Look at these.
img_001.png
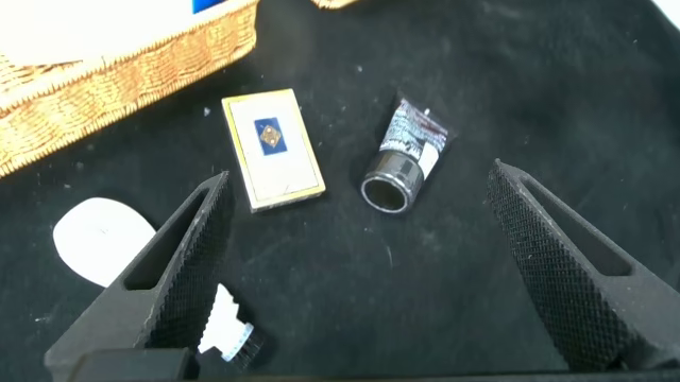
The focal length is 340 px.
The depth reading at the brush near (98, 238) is 216 mm.
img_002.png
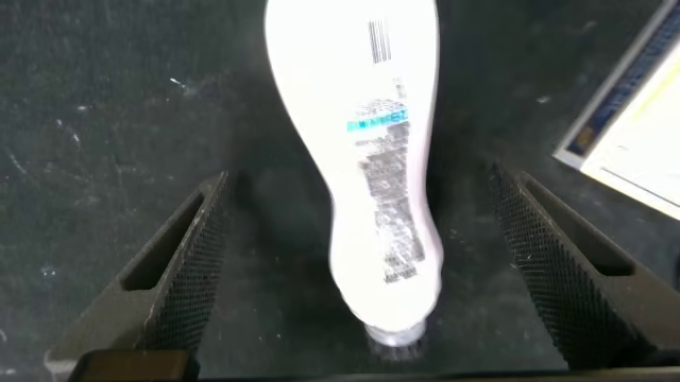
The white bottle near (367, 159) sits 103 mm from the camera.
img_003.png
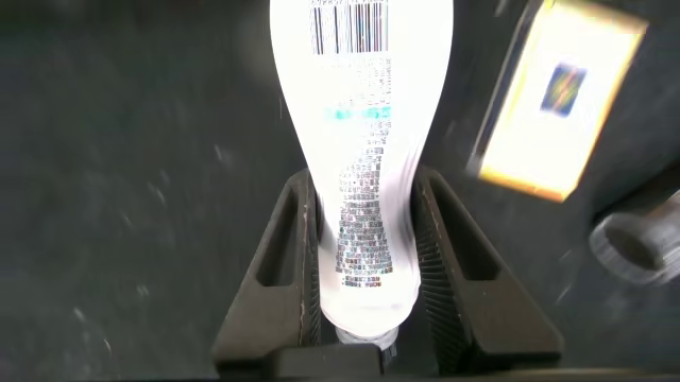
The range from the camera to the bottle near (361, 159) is 98 mm.
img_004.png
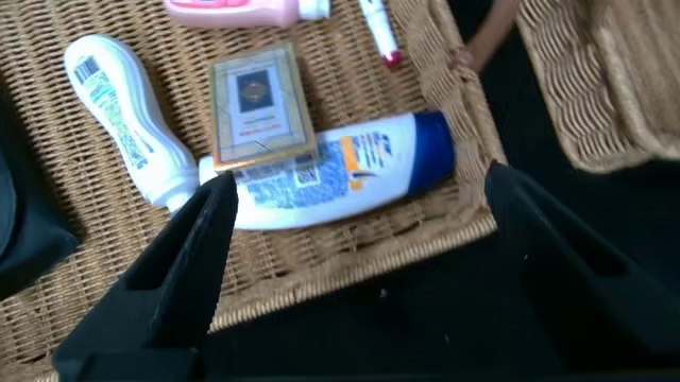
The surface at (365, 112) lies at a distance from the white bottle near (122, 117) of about 169 mm.
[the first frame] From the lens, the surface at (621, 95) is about 453 mm away.
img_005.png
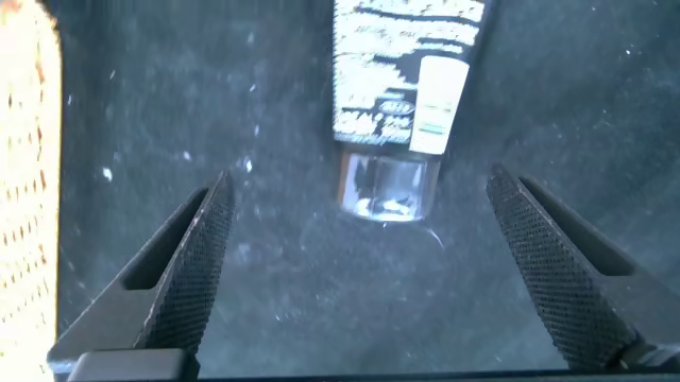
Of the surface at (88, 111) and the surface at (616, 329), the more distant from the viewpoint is the surface at (88, 111).
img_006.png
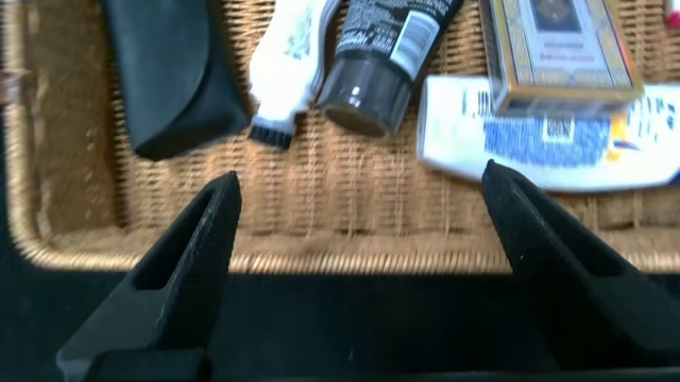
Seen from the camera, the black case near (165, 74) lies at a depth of 202 mm.
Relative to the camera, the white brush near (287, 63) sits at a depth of 206 mm.
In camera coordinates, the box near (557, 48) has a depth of 165 mm.
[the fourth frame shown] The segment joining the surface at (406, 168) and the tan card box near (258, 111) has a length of 102 mm.
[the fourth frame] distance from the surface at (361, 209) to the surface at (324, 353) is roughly 113 mm
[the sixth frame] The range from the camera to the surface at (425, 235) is 221 mm.
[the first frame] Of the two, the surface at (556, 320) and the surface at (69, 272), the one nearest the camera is the surface at (556, 320).
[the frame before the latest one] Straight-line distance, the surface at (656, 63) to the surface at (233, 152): 197 mm.
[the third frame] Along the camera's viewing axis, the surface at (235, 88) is 193 mm out.
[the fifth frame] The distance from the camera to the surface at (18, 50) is 164 mm.
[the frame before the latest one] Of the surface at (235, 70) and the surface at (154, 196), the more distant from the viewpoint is the surface at (154, 196).
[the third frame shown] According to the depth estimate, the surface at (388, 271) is 112 mm from the camera.
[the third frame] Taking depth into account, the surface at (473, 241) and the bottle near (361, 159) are 37 mm apart.
